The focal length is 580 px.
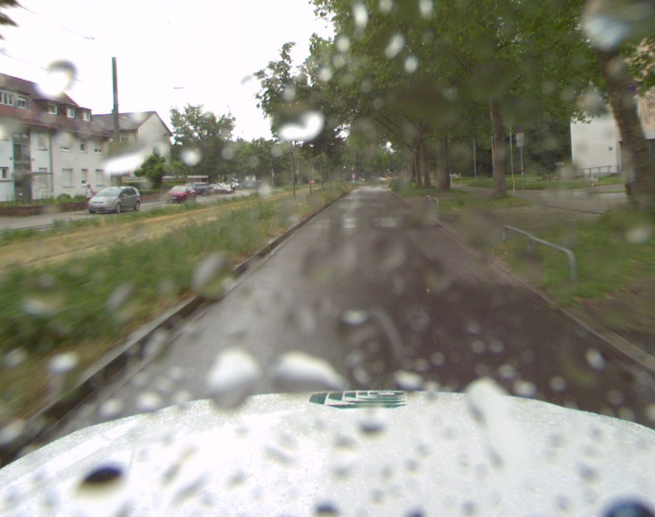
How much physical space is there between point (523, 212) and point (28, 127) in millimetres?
37374

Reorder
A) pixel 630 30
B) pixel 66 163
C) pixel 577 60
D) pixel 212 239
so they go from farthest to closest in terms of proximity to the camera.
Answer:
pixel 66 163, pixel 577 60, pixel 630 30, pixel 212 239

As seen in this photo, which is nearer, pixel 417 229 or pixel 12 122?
pixel 417 229

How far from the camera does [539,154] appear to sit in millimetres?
73398

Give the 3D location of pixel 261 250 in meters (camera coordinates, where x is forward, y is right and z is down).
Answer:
(11.38, -1.28, -0.20)

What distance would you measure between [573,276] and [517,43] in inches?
598

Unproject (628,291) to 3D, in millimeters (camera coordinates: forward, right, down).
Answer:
(6960, 3630, 381)

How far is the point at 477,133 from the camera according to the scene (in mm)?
47801

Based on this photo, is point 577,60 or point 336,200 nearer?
point 577,60

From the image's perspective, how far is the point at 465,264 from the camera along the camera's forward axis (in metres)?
9.80

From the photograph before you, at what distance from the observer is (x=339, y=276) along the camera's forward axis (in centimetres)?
897

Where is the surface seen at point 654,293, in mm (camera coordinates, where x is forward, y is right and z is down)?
(6832, 3866, 388)

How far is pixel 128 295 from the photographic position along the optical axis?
6.68 meters

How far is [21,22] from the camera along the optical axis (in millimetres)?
4293

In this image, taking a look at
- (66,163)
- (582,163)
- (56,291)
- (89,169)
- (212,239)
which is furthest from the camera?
(582,163)

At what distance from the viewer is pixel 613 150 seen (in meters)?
57.1

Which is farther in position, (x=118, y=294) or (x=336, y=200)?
(x=336, y=200)

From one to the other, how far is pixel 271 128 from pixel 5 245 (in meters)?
11.6

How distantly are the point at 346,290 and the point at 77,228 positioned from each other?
1703 centimetres

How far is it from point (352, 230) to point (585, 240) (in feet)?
22.0

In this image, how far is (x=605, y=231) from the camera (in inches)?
436

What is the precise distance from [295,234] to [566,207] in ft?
35.2

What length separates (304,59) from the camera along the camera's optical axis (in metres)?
30.6
